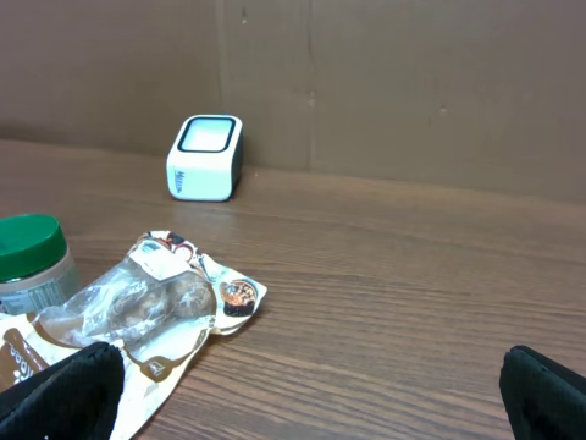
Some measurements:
Query: To stop the packet at pixel [169, 298] from being pushed sideways into the round green lid, which side of the packet at pixel [169, 298] should a stopper go on, right or left, as the camera sees it?
A. left B. right
Result: A
Query: A crop window starts centred on the image; to move it farther from the round green lid, should it slide left or right?
A. left B. right
Result: B
Query: If this photo were mirrored horizontally, on which side of the gripper would the packet at pixel [169, 298] appear, left or right?
A. left B. right
Result: B
